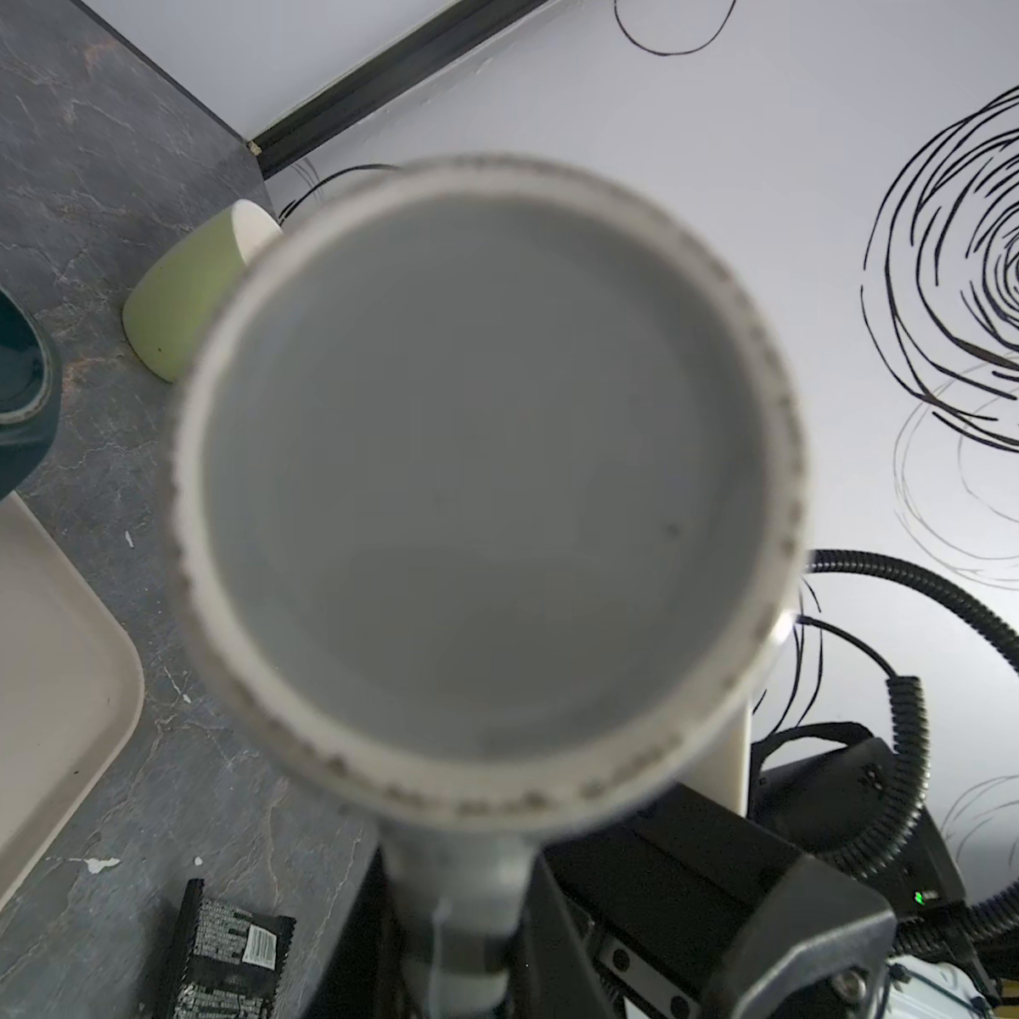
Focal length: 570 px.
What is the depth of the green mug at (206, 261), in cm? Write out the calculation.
True size ≈ 11.5 cm
Opposite edges: (140, 358), (249, 201)
Size in the image = √((249 - 140)² + (358 - 201)²) = 191 px
Distance = focal length × true size / size in the image = 570 × 11.5 / 191 = 34.3 cm
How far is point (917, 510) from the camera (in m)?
0.56
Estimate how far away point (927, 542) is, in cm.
56.2
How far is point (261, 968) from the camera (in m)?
0.29
